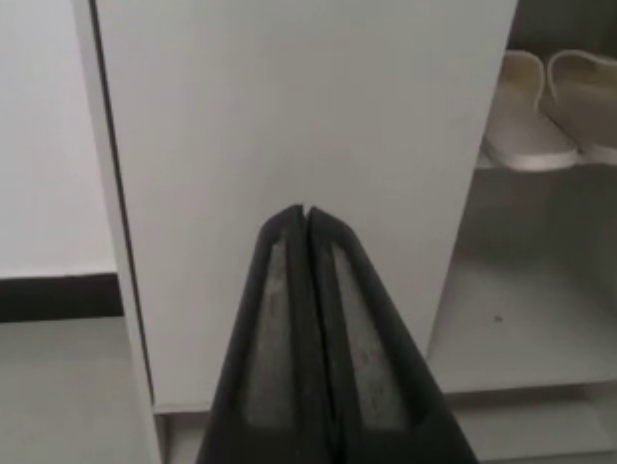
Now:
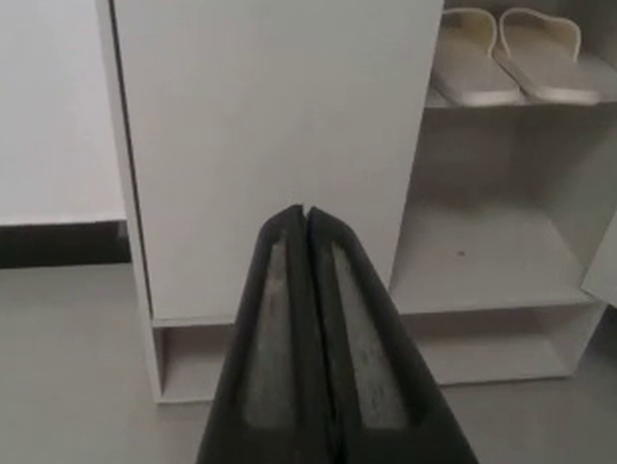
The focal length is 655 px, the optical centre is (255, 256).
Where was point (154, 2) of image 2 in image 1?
[147, 70]
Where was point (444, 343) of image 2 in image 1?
[479, 414]
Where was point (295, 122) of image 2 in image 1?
[317, 200]
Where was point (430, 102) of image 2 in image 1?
[480, 159]
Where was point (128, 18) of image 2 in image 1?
[116, 89]
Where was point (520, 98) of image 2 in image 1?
[577, 162]
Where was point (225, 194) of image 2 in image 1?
[234, 279]
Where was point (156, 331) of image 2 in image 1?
[157, 415]
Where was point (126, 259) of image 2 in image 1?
[119, 312]
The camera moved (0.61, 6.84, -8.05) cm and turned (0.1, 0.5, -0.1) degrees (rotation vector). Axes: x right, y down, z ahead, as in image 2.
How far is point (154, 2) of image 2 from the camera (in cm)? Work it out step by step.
Same point in image 1: (147, 70)
Lens distortion: small
Without the rotation = (147, 70) rotated by (-0.1, -0.5, 0.1) degrees = (141, 71)
Parallax in y = 71 - 2 = 69 px
Pixels from centre = 71 - 256 = -185 px
Depth = (focal length × move down - pixels from centre × move ahead) / parallax = (655 × 6.84 - (-185) × (-8.05)) / 69 = (4480.2 - 1489.25) / 69 = 2990.95 / 69 = 43.3 cm
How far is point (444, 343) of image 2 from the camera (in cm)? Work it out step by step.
Same point in image 1: (479, 414)
Lens distortion: small
Without the rotation = (479, 414) rotated by (-0.1, -0.5, 0.1) degrees = (472, 415)
Parallax in y = 415 - 343 = 72 px
Pixels from centre = 415 - 256 = 159 px
Depth = (focal length × move down - pixels from centre × move ahead) / parallax = (655 × 6.84 - 159 × (-8.05)) / 72 = (4480.2 - (-1279.95)) / 72 = 5760.15 / 72 = 80.0 cm
